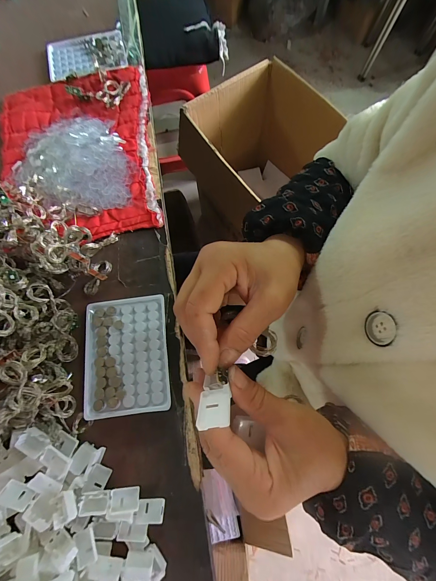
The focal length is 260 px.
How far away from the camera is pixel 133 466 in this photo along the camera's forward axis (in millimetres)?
278

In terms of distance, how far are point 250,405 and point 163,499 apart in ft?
0.584

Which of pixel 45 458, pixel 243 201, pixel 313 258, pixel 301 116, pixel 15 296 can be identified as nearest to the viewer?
pixel 313 258

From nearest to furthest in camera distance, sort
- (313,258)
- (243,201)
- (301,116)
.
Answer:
(313,258) → (243,201) → (301,116)

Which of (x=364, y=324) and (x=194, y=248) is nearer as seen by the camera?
(x=364, y=324)

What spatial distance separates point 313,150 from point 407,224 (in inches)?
42.96

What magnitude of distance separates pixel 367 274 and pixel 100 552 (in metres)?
0.346

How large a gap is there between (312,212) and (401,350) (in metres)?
0.132

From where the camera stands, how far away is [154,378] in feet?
0.965

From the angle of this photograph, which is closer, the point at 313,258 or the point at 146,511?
the point at 313,258

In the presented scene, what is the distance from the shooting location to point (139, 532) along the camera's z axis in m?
0.250

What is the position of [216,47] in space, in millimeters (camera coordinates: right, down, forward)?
(-3, -741, 789)

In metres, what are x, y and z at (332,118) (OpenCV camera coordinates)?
(0.422, -0.632, 0.951)

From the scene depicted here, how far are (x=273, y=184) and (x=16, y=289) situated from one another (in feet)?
3.233

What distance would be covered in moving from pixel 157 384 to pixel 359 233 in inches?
9.80

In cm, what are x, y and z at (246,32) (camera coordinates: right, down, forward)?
(16.0, -143.0, 142.9)

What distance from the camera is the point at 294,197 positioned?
0.246 m

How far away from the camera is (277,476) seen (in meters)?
0.163

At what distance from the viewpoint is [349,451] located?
0.610 feet

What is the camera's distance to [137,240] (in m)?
0.351

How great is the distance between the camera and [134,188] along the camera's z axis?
0.370 metres

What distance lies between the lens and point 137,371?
296mm
